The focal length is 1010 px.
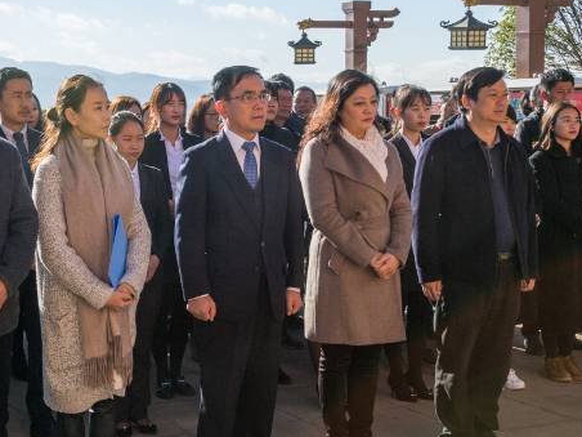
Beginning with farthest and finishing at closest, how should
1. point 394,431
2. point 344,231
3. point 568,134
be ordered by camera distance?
point 568,134 → point 394,431 → point 344,231

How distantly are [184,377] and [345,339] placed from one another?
2.56 metres

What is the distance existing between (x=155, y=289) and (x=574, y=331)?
3.02 m

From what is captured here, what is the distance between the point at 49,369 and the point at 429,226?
2.18 m

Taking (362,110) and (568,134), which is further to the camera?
(568,134)

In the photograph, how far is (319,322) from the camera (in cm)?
495

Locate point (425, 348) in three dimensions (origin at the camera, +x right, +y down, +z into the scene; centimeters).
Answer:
(93, 90, 729)

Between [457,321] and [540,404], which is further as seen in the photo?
[540,404]

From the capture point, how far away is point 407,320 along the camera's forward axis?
7.05 metres

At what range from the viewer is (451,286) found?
5373 millimetres

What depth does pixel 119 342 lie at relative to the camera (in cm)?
419

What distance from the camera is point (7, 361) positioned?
4.03 metres

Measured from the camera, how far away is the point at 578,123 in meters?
6.92

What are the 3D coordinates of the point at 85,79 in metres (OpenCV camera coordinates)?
(-0.86, -0.58, 4.15)

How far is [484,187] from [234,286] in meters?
1.53

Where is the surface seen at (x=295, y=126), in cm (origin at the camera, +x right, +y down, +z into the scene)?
(3, -78, 857)

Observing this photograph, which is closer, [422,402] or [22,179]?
[22,179]

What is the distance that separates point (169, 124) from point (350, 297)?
230 cm

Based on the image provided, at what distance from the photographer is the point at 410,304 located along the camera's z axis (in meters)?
6.93

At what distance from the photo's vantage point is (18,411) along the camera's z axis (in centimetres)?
611

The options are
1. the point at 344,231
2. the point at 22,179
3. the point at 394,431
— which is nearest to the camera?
the point at 22,179

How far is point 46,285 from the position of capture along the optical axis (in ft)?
13.8

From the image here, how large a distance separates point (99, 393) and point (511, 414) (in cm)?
300
